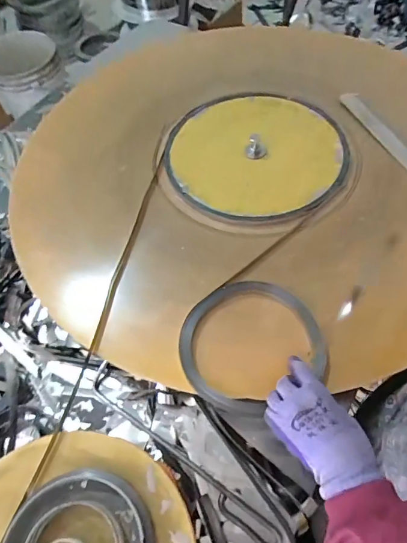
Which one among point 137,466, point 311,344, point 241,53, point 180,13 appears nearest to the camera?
point 137,466

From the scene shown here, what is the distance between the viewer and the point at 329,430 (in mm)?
344

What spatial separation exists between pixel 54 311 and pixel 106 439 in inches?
7.99

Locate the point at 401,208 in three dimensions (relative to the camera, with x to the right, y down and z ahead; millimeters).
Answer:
(317, -98, 588)

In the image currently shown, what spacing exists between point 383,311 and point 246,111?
0.431 meters

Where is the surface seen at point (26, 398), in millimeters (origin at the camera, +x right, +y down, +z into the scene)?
(-251, 184, 543)

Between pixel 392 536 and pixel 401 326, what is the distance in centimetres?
27.9

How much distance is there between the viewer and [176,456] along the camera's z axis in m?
0.467

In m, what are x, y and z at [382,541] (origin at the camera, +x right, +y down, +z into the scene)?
(0.136, 0.205, 0.261)

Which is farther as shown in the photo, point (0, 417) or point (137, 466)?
point (0, 417)

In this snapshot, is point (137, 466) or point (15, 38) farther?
point (15, 38)

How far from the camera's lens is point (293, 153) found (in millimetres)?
656

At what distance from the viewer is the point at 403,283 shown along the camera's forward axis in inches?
20.44

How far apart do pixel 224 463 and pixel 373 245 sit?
0.379m

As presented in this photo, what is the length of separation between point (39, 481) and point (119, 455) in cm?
9.0

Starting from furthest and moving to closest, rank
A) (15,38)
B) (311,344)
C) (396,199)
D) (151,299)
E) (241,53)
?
(15,38)
(241,53)
(396,199)
(151,299)
(311,344)

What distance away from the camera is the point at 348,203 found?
1.941 ft

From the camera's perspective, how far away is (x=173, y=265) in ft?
1.873

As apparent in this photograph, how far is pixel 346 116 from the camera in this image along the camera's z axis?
70.8 cm

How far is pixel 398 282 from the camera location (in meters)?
0.522

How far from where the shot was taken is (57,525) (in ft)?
1.345

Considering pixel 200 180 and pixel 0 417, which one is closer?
pixel 0 417

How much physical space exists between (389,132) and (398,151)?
5.5 cm
